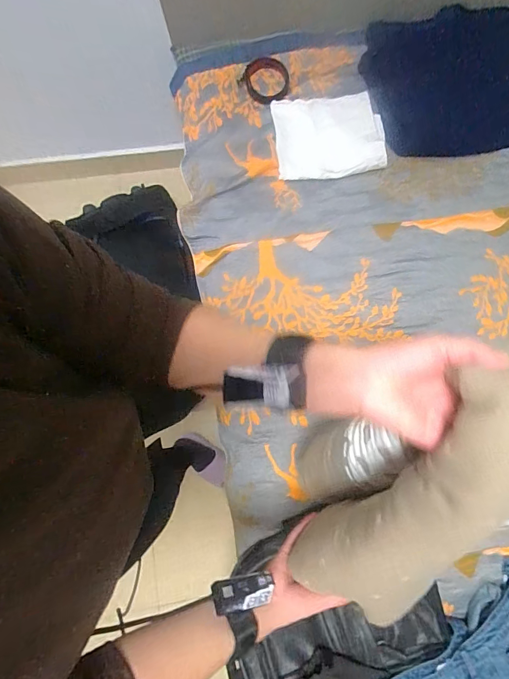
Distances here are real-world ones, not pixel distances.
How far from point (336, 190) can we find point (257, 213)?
21.8 centimetres

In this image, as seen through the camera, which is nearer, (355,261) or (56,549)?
(56,549)

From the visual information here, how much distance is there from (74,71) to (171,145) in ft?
1.190

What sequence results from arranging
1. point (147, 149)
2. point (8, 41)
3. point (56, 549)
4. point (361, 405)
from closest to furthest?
point (361, 405), point (56, 549), point (8, 41), point (147, 149)

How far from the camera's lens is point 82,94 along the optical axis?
1.308 metres

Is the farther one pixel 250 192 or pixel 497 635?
pixel 250 192

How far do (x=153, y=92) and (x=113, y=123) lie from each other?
0.225 meters

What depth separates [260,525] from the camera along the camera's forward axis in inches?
33.28

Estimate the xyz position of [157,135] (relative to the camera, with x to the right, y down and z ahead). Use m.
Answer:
(-0.346, -0.770, 1.458)

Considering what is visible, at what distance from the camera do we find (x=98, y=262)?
0.306 metres

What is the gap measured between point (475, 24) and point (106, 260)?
1.216 m

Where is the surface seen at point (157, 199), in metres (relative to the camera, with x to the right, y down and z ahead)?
(-0.307, -0.468, 1.288)

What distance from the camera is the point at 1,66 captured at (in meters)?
1.196

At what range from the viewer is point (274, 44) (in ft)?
3.361

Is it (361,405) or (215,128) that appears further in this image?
(215,128)

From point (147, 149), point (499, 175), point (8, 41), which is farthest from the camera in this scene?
point (147, 149)

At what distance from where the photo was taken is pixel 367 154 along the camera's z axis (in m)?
0.925

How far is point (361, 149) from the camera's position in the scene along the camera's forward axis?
93.4 cm

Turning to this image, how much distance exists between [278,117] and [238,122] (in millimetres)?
106

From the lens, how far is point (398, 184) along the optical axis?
95.1cm

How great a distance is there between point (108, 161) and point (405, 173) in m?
1.185

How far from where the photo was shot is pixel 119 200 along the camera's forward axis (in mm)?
1286

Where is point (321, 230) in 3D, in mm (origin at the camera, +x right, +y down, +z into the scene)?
(185, -287, 958)
